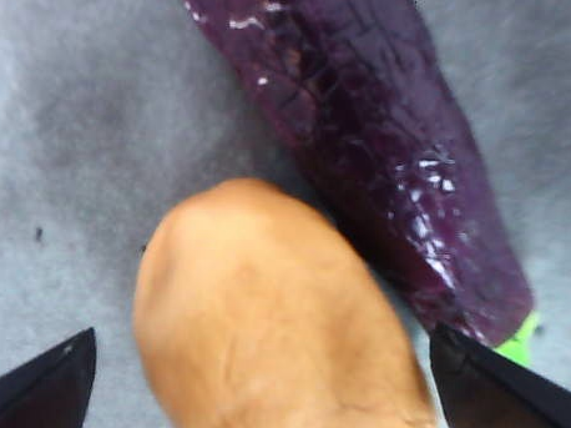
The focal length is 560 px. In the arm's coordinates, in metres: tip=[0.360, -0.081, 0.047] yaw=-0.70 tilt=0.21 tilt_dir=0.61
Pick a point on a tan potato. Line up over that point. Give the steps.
Tan potato: at (282, 367)
Spot straight below the gripper: (264, 345)
Error right in the picture ≈ 0.002 m
Error up in the picture ≈ 0.002 m
Picture right, in the arm's axes = (cos(yaw), sin(yaw)) = (cos(-0.70), sin(-0.70)) = (0.765, -0.644)
Picture up, in the arm's axes = (-sin(yaw), cos(yaw)) = (0.644, 0.765)
Move = error right × picture right + error up × picture up = 0.002 × (0.765, -0.644) + 0.002 × (0.644, 0.765) = (0.003, 0.000) m
Target = tip + move = (0.360, -0.081) + (0.003, 0.000) = (0.363, -0.081) m
Distance to move = √(0.003² + 0.000²) = 0.003 m
Lined up before moving (within 0.02 m)? 0.003 < 0.02, so yes
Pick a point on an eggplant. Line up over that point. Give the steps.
Eggplant: at (309, 10)
Spot straight below the gripper: (264, 345)
Error right in the picture ≈ 0.012 m
Error up in the picture ≈ 0.076 m
Picture right, in the arm's axes = (cos(yaw), sin(yaw)) = (cos(-0.70), sin(-0.70)) = (0.765, -0.644)
Picture up, in the arm's axes = (-sin(yaw), cos(yaw)) = (0.644, 0.765)
Move = error right × picture right + error up × picture up = 0.012 × (0.765, -0.644) + 0.076 × (0.644, 0.765) = (0.058, 0.050) m
Target = tip + move = (0.360, -0.081) + (0.058, 0.050) = (0.418, -0.031) m
Distance to move = √(0.058² + 0.050²) = 0.077 m
Lined up before moving (within 0.02 m)? 0.077 ≥ 0.02, so no
